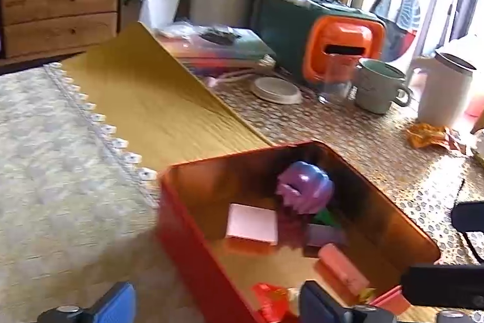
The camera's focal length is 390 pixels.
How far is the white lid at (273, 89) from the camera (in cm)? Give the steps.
Real size ≈ 8.4 cm
Edges: (251, 84), (302, 96)
Size in the image = √((302 − 251)² + (96 − 84)²) = 52 px
Distance = focal length × real size / size in the image = 390 × 8.4 / 52 = 63.0 cm
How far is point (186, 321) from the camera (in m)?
0.282
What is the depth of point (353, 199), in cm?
36.9
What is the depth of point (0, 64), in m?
1.381
